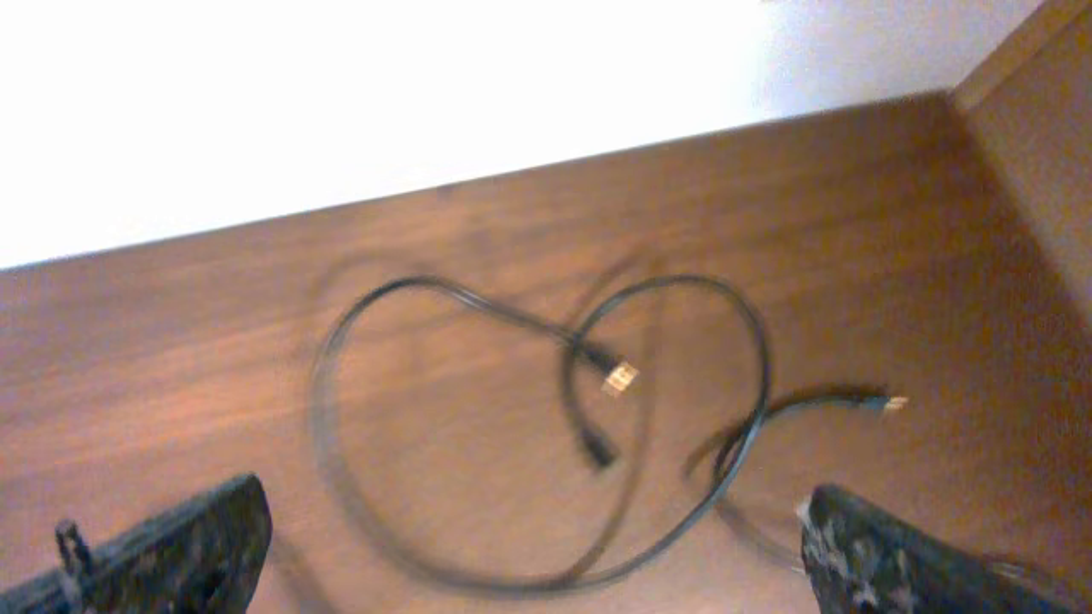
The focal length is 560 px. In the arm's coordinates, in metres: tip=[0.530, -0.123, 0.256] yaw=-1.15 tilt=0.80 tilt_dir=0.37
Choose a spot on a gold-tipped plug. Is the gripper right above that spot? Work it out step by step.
Gold-tipped plug: pixel (623, 374)
Going straight down, the gripper lands at: (520, 517)
Offset right in the image ~ 0.067 m
Offset up in the image ~ 0.092 m
Image right, in the arm's axes = (cos(yaw), sin(yaw)) = (cos(-1.15), sin(-1.15)) = (0.408, -0.913)
Image up, in the arm's axes = (-sin(yaw), cos(yaw)) = (0.913, 0.408)
Move = offset right * image right + offset up * image up = 0.067 * (0.408, -0.913) + 0.092 * (0.913, 0.408) = (0.111, -0.024) m
New position = tip + move = (0.530, -0.123) + (0.111, -0.024) = (0.641, -0.147) m
Distance to move = sqrt(0.111**2 + (-0.024)**2) = 0.114 m
Lined up (within 0.02 m)? 0.114 >= 0.02, so no
